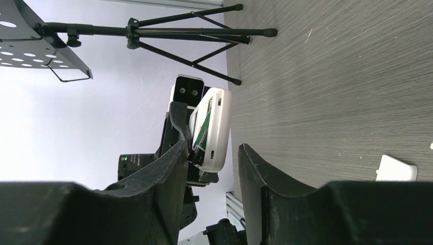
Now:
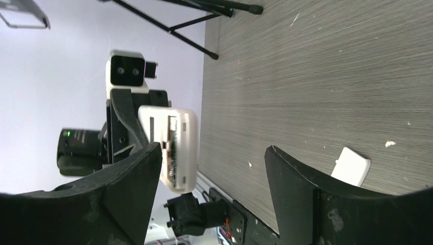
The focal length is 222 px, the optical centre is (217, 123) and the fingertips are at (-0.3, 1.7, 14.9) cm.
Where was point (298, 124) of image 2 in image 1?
[329, 137]
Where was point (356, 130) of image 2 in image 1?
[392, 135]
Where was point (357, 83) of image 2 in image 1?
[384, 85]
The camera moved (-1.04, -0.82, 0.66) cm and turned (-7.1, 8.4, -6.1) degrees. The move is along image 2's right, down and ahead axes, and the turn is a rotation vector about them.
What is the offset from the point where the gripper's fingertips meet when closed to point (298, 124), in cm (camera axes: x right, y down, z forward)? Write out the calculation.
In image 1: (329, 137)
Lens distortion: small
Without the rotation = (329, 137) rotated by (7.1, -8.4, 6.1) degrees = (290, 119)
Parallax in x = 290 - 298 = -8 px, too small to triangulate
Estimated depth ≈ 35.4 cm
Right of the camera ≈ 13.0 cm
Down from the camera ≈ 0.3 cm
Offset = (right, down, depth) - fingertips = (13.0, 0.3, 35.4) - (-0.3, 1.7, 14.9) = (13.3, -1.4, 20.5) cm
Between the fingers? no
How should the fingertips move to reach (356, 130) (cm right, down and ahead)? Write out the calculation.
In image 1: (392, 135)
Lens distortion: small, but the point shifts too little to triangulate reliably
Estimated depth ≈ 26.8 cm
Right of the camera = (x - centre x) * depth / focal length = (356 - 217) * 26.8 / 222 = 16.8 cm
Down from the camera = (y - centre y) * depth / focal length = (130 - 123) * 26.8 / 222 = 0.8 cm
Offset = (right, down, depth) - fingertips = (16.8, 0.8, 26.8) - (-0.3, 1.7, 14.9) = (17.1, -0.9, 11.9) cm
Between the fingers? no
